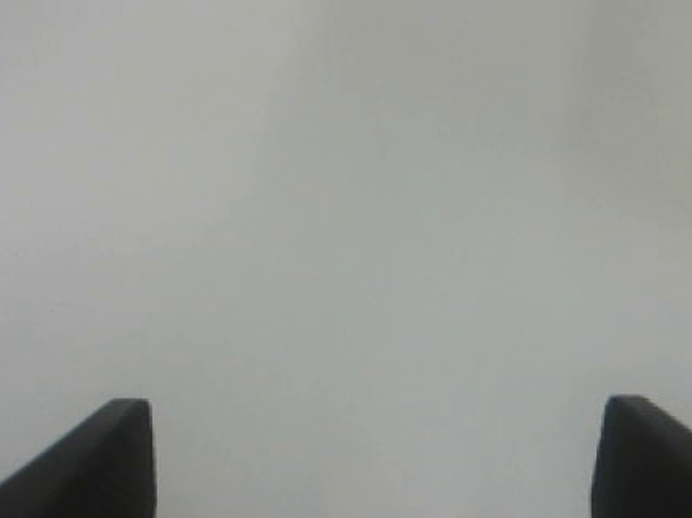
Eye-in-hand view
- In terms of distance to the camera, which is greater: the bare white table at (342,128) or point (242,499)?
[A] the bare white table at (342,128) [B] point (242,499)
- [A] the bare white table at (342,128)
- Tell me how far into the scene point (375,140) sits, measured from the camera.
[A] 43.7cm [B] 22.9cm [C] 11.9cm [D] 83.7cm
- [A] 43.7cm
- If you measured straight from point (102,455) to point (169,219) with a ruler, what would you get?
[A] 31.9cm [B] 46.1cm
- [A] 31.9cm
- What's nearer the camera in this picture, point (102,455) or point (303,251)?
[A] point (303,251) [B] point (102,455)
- [B] point (102,455)
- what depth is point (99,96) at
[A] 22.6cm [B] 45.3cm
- [B] 45.3cm
